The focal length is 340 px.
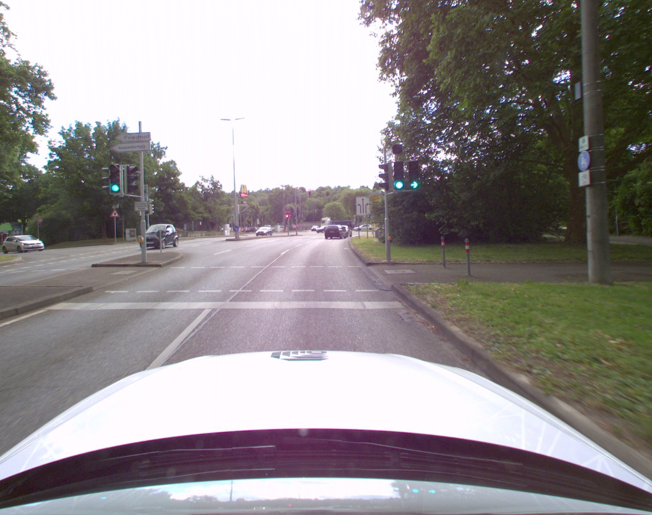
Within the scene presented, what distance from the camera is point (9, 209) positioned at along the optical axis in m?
48.3

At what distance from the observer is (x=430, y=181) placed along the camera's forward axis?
18639mm

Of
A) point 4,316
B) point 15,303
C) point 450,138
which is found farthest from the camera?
point 450,138

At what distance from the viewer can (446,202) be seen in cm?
1964

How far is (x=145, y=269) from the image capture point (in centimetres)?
1083

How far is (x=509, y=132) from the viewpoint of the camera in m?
19.0

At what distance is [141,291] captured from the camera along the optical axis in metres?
7.49

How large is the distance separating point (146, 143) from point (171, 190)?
122 ft

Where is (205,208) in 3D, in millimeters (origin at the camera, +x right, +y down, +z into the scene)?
(-18967, -7508, 51454)

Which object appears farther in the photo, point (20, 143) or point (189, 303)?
point (20, 143)

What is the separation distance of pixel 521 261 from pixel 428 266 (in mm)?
3610

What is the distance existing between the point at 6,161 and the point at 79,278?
1912cm

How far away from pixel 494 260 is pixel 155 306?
1120 centimetres

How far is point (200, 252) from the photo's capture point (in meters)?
17.6

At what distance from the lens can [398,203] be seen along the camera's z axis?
836 inches

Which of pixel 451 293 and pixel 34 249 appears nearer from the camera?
pixel 451 293

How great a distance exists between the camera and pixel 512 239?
1944 cm

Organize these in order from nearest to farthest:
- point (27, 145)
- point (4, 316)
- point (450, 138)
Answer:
point (4, 316) → point (450, 138) → point (27, 145)

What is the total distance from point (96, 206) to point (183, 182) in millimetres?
13731

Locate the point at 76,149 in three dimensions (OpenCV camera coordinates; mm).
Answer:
(-28446, -12000, 35463)

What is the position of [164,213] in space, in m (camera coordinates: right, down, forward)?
(-22.15, -5.85, 44.65)

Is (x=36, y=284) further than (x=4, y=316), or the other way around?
(x=36, y=284)

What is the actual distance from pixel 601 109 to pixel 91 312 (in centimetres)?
1087
